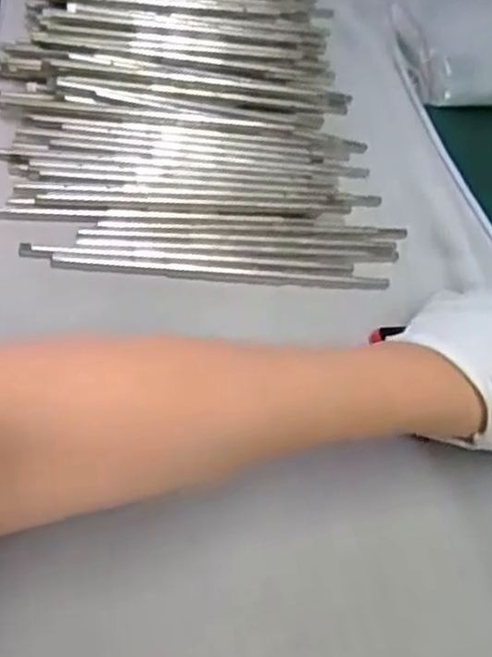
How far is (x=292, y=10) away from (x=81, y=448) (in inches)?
20.46

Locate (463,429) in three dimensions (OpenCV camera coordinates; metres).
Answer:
(0.098, 0.046, 0.361)

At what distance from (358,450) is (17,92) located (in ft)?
1.264

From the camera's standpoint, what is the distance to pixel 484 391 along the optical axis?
0.361 metres

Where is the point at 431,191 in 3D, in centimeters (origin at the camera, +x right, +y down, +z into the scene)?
(12.9, -10.1, 55.2)

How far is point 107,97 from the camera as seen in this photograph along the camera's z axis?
0.542 metres

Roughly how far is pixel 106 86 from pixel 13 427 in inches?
14.46

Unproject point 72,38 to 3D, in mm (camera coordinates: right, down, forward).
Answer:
(-141, -235, 572)

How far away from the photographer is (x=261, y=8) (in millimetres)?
641

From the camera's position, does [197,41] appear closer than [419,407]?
No

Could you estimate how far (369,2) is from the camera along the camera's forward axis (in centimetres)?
71.4

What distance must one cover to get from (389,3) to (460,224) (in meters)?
0.277

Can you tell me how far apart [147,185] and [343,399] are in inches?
9.52

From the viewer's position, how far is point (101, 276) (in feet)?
1.496

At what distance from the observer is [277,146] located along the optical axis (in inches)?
21.69

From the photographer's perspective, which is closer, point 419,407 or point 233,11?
point 419,407

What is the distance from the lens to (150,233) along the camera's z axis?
477 millimetres

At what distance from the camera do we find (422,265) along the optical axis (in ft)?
1.653

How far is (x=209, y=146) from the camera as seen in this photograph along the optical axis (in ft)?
1.764

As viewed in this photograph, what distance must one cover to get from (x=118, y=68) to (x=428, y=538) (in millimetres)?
410
